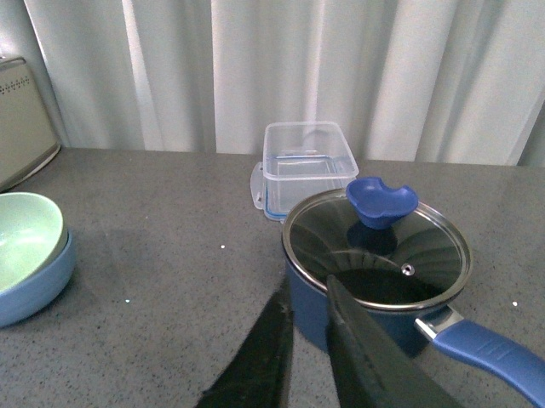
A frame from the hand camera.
### What distance separates the point at 477,125 from the camera?
Relative to the camera, the point at 477,125 sits at a depth of 62.8cm.

### What distance is the point at 466,119 from the camera at?
Relative to the camera, the point at 466,119 sits at a depth of 63.1cm.

### Which one is closer to the lens, the point at 525,309 or the point at 473,16, in this image?
Comparing the point at 525,309 with the point at 473,16, the nearer to the camera is the point at 525,309.

### What depth does the camera see the point at 185,336 at?
From where the picture was taken, the point at 185,336 is about 33.4cm away.

### Is the point at 355,88 or the point at 94,311 the nearer one?
Of the point at 355,88 and the point at 94,311, the one in front from the camera's view is the point at 94,311.

### what is distance between the point at 473,16 and the point at 477,125
Straight-line distance, the point at 473,16 to the point at 477,125: 18.8cm.

